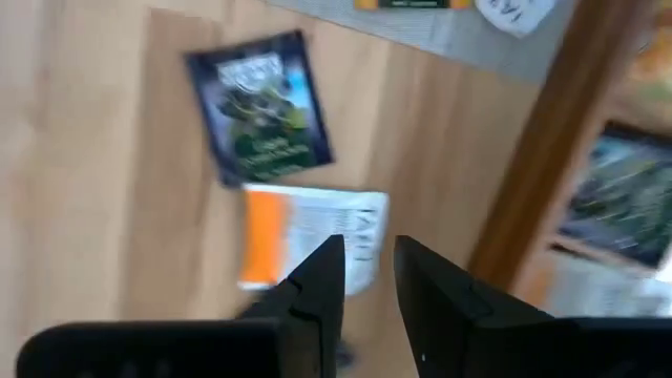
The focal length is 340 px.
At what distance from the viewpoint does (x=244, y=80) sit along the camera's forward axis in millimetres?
186

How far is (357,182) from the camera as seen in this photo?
20.4cm

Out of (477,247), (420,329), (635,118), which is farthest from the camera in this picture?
(477,247)

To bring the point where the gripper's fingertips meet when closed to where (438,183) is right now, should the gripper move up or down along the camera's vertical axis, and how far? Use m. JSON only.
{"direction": "up", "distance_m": 0.022}

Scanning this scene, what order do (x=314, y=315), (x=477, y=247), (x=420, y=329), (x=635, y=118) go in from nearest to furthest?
(x=314, y=315) < (x=420, y=329) < (x=635, y=118) < (x=477, y=247)

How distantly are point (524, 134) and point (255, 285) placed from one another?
0.189 meters

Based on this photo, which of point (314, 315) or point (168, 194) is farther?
point (168, 194)

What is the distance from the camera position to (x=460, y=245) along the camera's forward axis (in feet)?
0.713

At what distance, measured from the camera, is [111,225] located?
192 mm

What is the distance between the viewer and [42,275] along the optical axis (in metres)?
0.192

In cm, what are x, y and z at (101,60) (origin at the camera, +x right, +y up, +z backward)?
(-12.8, 6.9, -17.9)

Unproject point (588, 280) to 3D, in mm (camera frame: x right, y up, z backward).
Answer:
(128, -48, -177)

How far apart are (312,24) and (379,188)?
10.0 cm

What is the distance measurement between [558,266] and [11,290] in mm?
304

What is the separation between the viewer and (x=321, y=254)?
3.49 inches

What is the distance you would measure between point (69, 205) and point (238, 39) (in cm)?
13.2

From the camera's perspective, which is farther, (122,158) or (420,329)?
(122,158)

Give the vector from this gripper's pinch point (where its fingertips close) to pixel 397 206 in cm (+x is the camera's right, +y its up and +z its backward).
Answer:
(2.3, 0.8, -10.0)

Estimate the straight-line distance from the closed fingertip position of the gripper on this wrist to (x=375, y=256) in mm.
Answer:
105

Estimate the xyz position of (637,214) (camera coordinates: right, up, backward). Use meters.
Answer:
(0.160, -0.014, -0.183)

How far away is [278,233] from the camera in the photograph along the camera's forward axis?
20.3 centimetres

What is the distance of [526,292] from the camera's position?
18.6 cm

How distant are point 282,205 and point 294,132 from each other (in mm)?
43

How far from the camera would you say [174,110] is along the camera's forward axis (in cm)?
18.7

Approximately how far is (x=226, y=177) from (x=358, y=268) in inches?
3.77

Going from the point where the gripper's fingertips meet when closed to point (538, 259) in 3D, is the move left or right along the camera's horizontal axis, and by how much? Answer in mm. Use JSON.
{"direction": "right", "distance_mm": 91}
